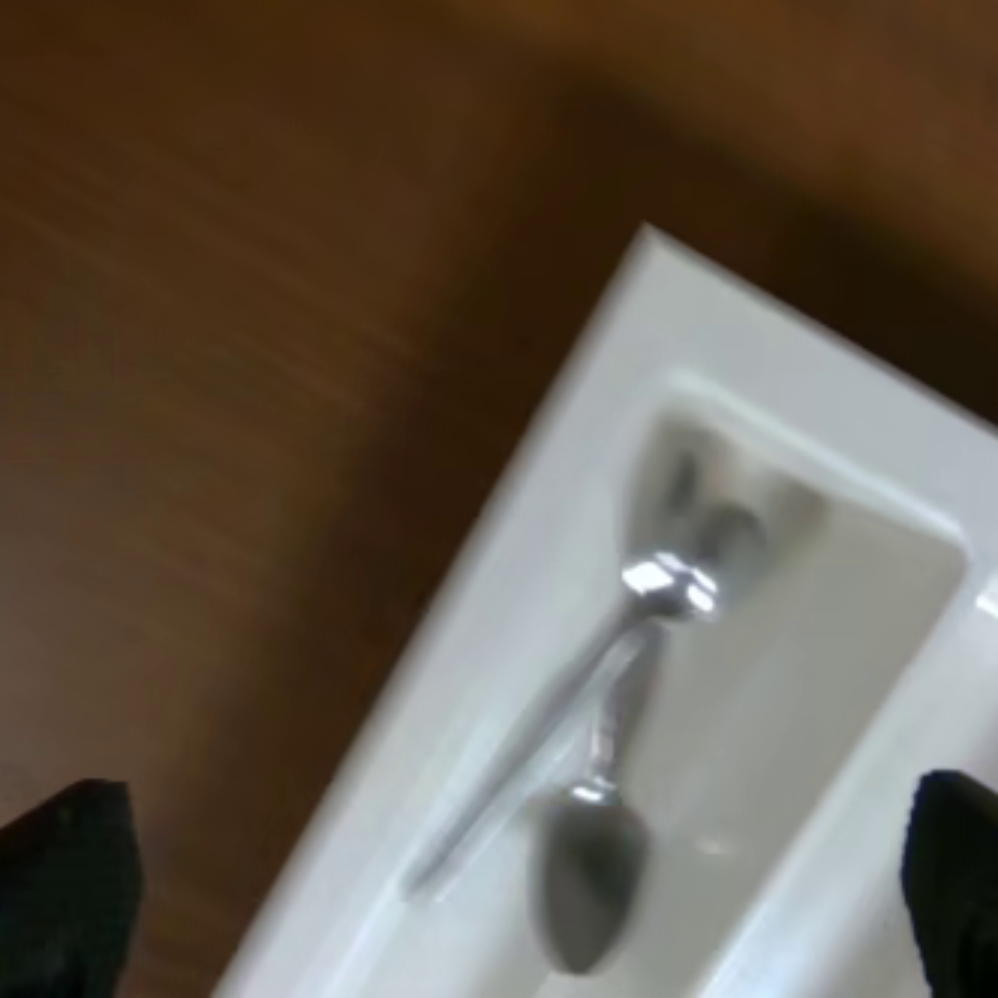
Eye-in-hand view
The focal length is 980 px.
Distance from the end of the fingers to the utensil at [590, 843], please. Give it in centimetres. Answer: 18.1
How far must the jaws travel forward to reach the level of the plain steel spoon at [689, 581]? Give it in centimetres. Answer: 14.7
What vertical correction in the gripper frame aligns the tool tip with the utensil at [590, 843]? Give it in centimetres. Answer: down 13.1
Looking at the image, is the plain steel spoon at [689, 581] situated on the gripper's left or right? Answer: right
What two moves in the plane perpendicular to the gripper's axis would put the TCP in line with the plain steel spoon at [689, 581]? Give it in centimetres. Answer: right 4.2 / down 6.3
